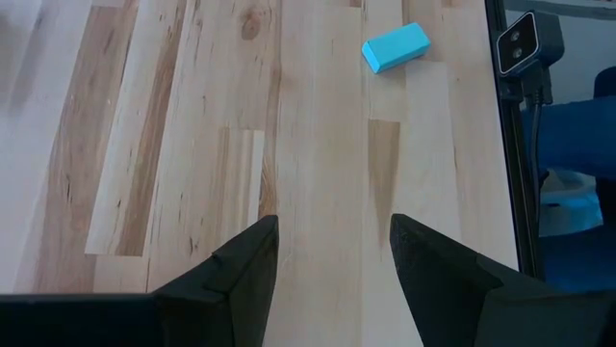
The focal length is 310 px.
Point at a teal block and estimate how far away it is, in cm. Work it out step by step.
Pixel: (400, 44)
Endpoints: (366, 59), (426, 35)
Span in pixels = sqrt((426 - 366)^2 + (59 - 35)^2) = 65 px
True span: about 6.5 cm
Depth = focal length * true span / span in pixels = 310 * 6.5 / 65 = 31.0 cm
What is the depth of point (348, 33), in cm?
31.7
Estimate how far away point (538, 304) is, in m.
0.046
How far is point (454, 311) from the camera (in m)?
0.068
